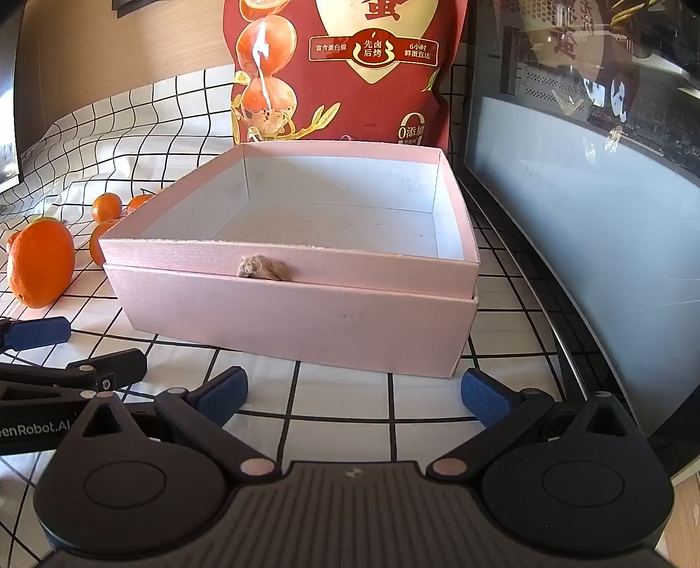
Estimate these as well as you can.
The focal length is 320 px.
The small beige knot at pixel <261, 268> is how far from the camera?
Roughly 13.5 cm from the viewpoint.
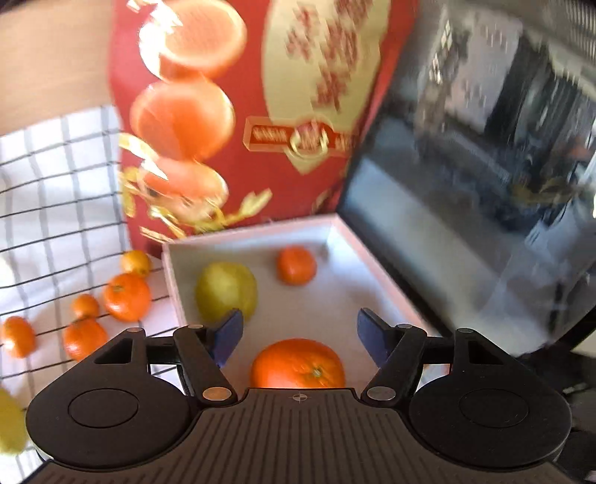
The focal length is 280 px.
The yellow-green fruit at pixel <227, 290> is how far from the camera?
Roughly 23.1 cm from the viewpoint.
